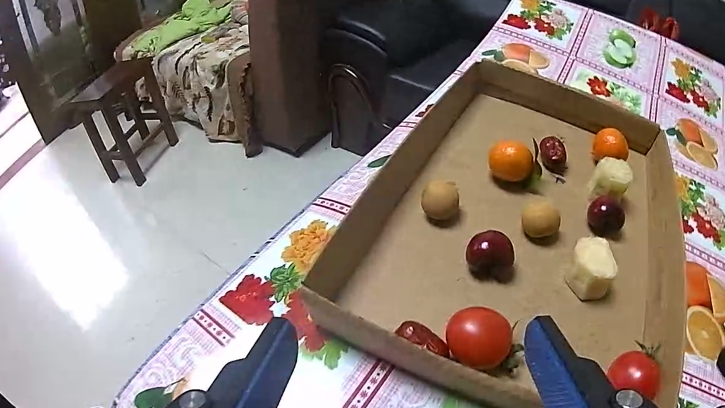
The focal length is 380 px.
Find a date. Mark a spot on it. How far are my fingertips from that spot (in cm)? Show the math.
Where the fingertips would meet: pixel (409, 321), depth ≈ 13.1 cm
Date: pixel (423, 337), depth ≈ 18.6 cm
Forward = object depth − fingertip depth = 18.6 − 13.1 = 5.5 cm
Right of the fingertips ≈ 0.7 cm
Down from the fingertips ≈ 2.3 cm
Straight-line distance = √(forward² + right² + down²) = √(5.5² + 0.7² + 2.3²) = 6.0 cm
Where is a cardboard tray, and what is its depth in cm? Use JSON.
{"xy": [330, 277], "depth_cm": 21.1}
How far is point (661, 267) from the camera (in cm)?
23.1
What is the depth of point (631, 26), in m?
0.46
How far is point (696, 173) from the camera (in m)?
0.33
